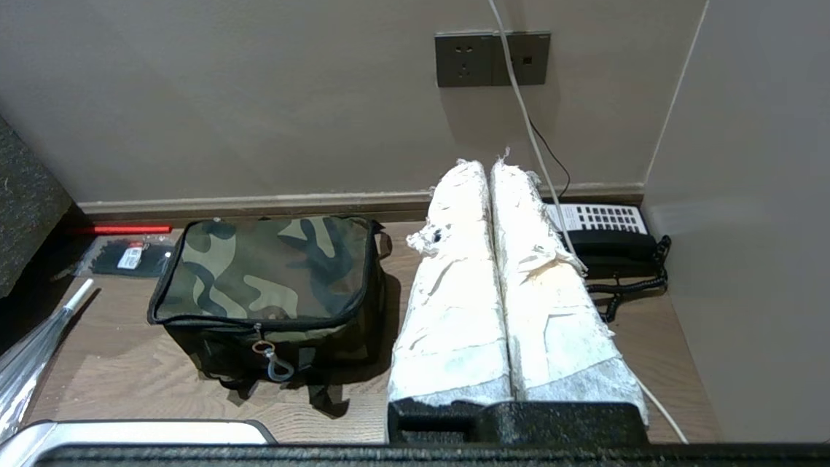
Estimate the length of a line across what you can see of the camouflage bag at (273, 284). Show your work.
Actual span ≈ 27.2 cm
Edge pixels: (251, 383), (289, 219)
Span in pixels = √((289 − 251)² + (383 − 219)²) = 168 px
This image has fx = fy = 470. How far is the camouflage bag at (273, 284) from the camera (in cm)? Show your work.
Distance = focal length × actual span / span in pixels = 470 × 27.2 / 168 = 76.1 cm
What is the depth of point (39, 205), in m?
0.855
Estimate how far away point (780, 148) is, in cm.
53.9
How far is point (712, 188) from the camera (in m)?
0.695
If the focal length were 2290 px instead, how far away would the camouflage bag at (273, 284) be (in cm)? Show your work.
Distance = focal length × actual span / span in pixels = 2290 × 27.2 / 168 = 370.8 cm
